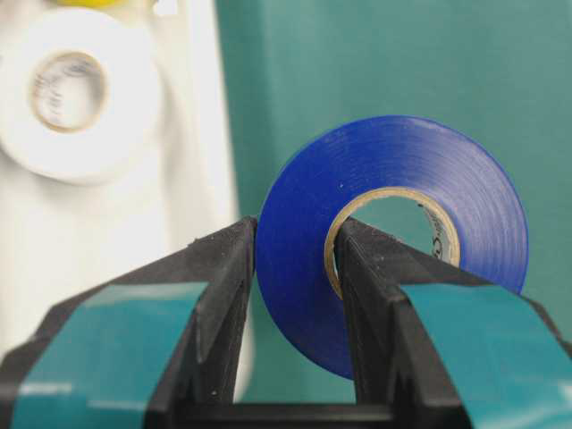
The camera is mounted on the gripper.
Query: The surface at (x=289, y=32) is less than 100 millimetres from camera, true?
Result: No
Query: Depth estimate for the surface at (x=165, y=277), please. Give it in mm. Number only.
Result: 101
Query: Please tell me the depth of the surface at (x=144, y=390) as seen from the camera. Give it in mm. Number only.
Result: 69
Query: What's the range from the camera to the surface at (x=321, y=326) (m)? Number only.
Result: 0.14
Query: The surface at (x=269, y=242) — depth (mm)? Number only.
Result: 140
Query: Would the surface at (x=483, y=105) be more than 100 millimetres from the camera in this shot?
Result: Yes
